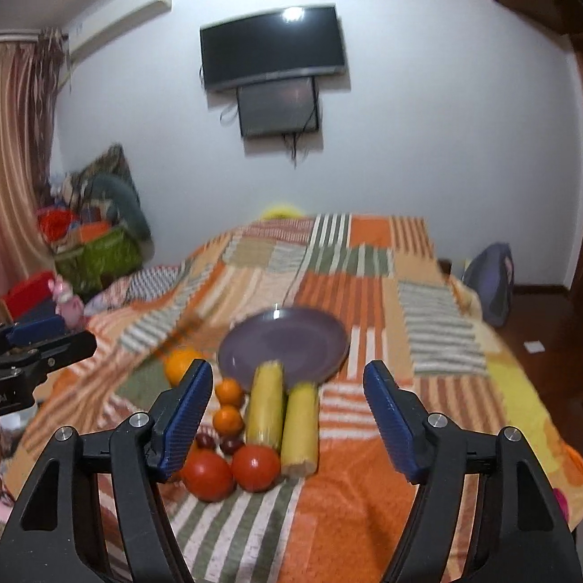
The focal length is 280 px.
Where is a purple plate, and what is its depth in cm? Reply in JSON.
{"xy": [310, 343], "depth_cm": 40.6}
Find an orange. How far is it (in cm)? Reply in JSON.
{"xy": [228, 422], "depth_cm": 27.4}
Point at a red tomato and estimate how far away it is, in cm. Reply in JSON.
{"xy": [255, 464], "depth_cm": 21.0}
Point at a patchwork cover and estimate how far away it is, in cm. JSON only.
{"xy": [335, 525], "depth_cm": 16.9}
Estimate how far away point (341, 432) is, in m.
0.265
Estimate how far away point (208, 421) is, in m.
0.302
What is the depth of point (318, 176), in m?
1.331
